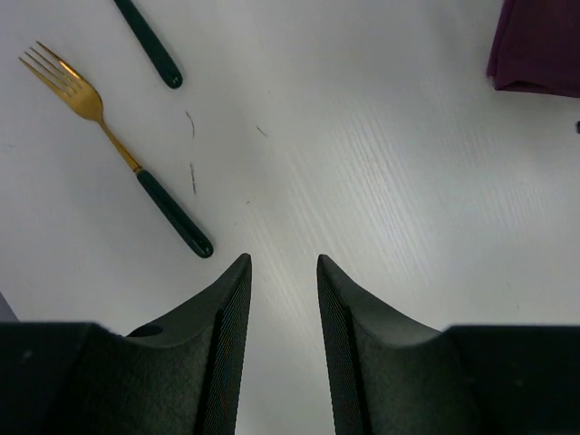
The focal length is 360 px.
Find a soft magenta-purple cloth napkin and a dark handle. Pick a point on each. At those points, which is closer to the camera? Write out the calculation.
Soft magenta-purple cloth napkin: pixel (535, 58), depth ≈ 24.8 cm
Dark handle: pixel (188, 230), depth ≈ 27.8 cm
Compare the depths: 24.8 < 27.8
Closer: soft magenta-purple cloth napkin
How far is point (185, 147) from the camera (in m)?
0.27
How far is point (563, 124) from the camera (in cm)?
26.1
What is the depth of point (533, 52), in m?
0.25
